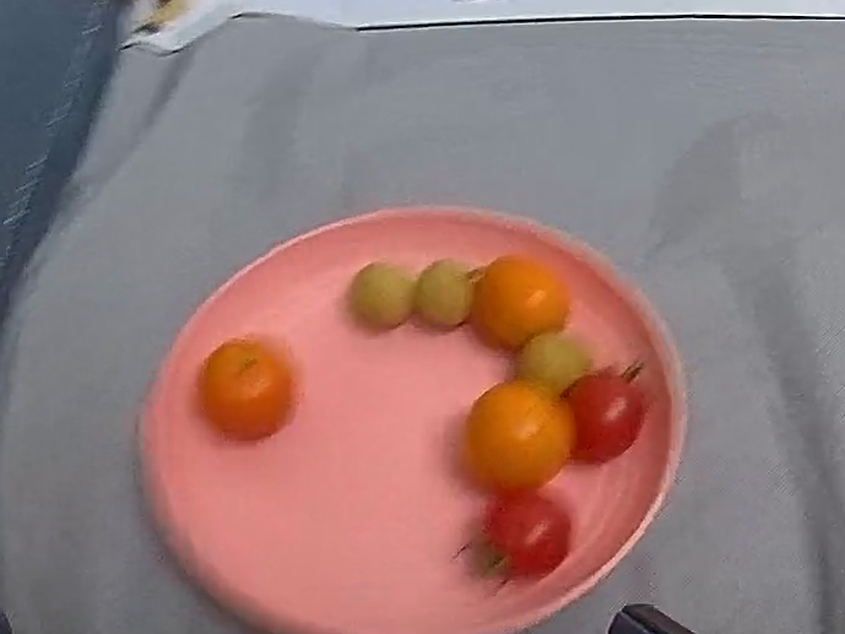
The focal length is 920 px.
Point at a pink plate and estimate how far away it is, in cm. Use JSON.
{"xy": [329, 531], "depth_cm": 33.2}
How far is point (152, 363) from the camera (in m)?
0.385
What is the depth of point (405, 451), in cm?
34.8
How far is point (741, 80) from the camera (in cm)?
45.1
